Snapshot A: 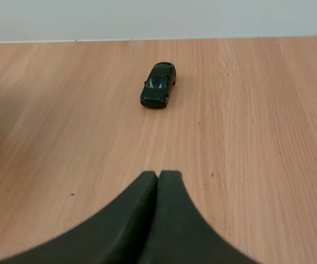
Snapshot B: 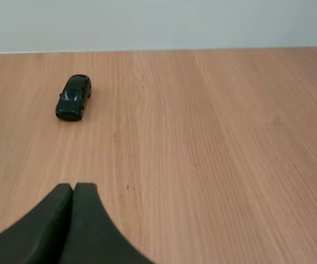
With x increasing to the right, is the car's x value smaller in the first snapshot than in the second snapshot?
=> no
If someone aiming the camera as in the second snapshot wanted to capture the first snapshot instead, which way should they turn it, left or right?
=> left
